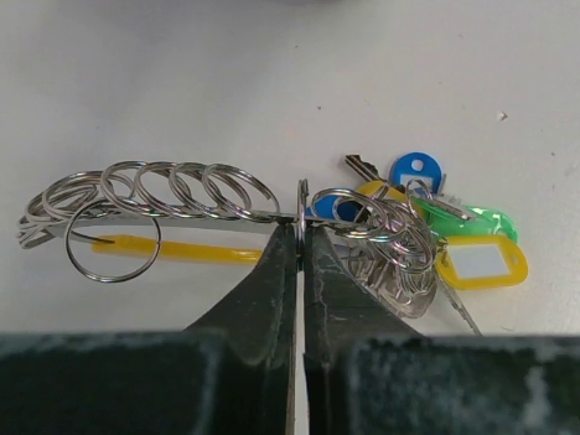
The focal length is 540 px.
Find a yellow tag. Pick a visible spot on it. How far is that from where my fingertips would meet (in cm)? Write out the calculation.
Where the fingertips would meet: pixel (301, 237), depth ~ 14.9 cm
Yellow tag: pixel (488, 264), depth ~ 22.4 cm
Forward = object depth - fingertip depth = 22.4 - 14.9 = 7.5 cm
Right of the fingertips ~ 7.8 cm
Down from the fingertips ~ 2.0 cm
Straight-line distance = sqrt(forward**2 + right**2 + down**2) = sqrt(7.5**2 + 7.8**2 + 2.0**2) = 11.0 cm
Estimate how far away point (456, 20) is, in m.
0.267
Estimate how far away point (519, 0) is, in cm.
26.6
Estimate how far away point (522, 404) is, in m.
0.031
